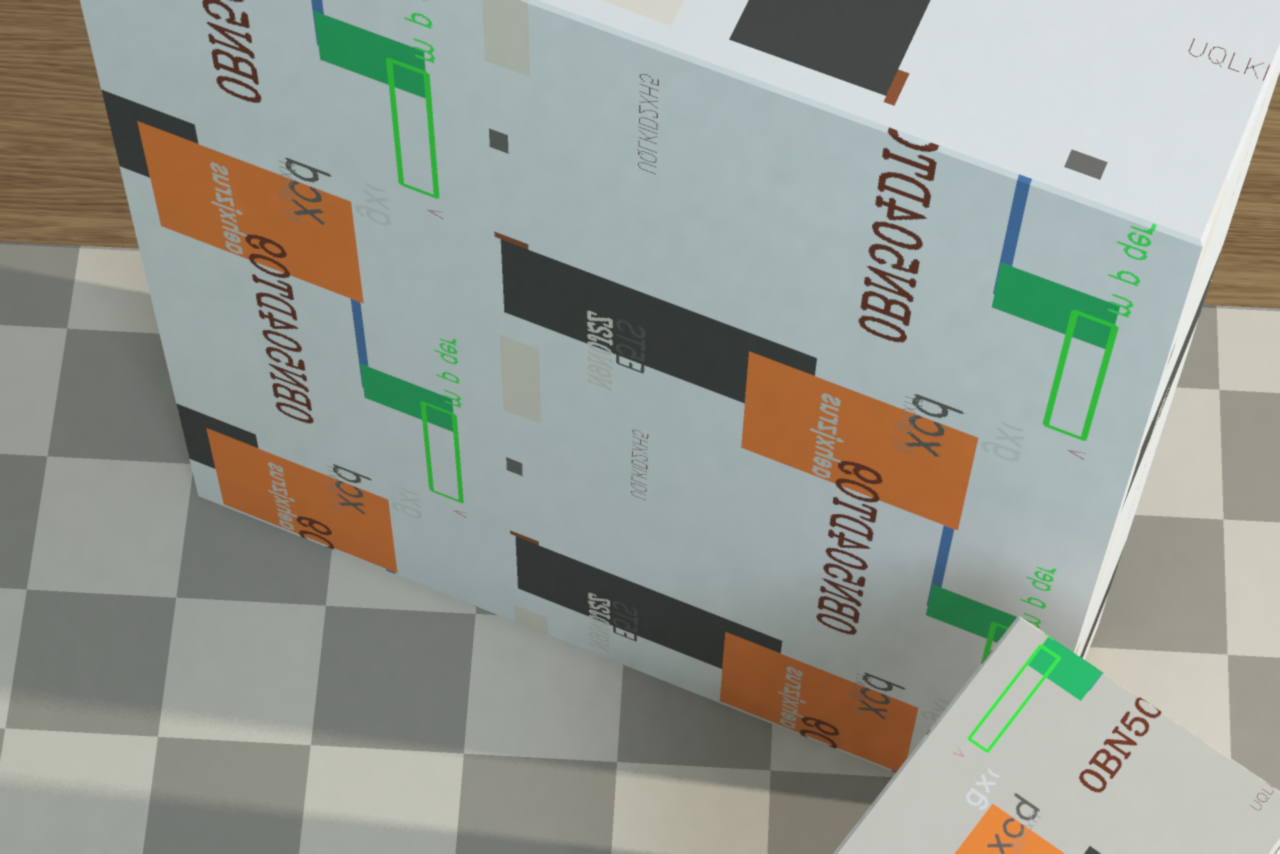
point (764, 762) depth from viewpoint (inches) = 32.2
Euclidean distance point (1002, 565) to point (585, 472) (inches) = 4.0
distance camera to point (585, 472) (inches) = 29.3
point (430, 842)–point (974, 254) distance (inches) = 10.7
